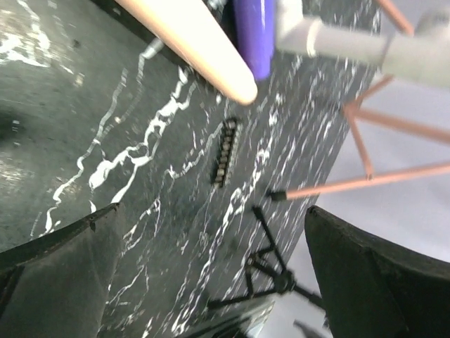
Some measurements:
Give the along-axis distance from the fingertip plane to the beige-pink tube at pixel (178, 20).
8.8 cm.

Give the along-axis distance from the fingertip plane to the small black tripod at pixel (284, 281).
7.9 cm.

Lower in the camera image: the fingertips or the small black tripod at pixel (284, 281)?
The small black tripod at pixel (284, 281).

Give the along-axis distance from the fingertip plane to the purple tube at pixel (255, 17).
16.0 cm.

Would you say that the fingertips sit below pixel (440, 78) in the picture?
Yes.

